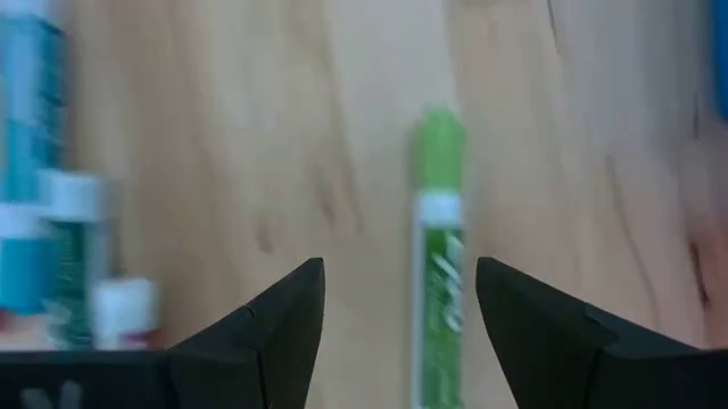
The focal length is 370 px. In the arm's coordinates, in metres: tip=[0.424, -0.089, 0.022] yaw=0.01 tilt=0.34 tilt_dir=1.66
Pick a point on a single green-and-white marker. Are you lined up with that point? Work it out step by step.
Single green-and-white marker: pixel (440, 264)
Spot straight below the gripper: (395, 252)
Gap right in the picture ≈ 0.015 m
Gap up in the picture ≈ -0.001 m
Picture right, in the arm's axes = (cos(yaw), sin(yaw)) = (cos(0.01), sin(0.01)) = (1.000, 0.010)
Picture up, in the arm's axes = (-sin(yaw), cos(yaw)) = (-0.010, 1.000)
Move = gap right * picture right + gap up * picture up = 0.015 * (1.000, 0.010) + (-0.001) * (-0.010, 1.000) = (0.015, -0.001) m
New position = tip + move = (0.424, -0.089) + (0.015, -0.001) = (0.439, -0.090) m
Distance to move = sqrt(0.015^2 + (-0.001)^2) = 0.015 m
Lined up (within 0.02 m)? 0.015 < 0.02, so yes
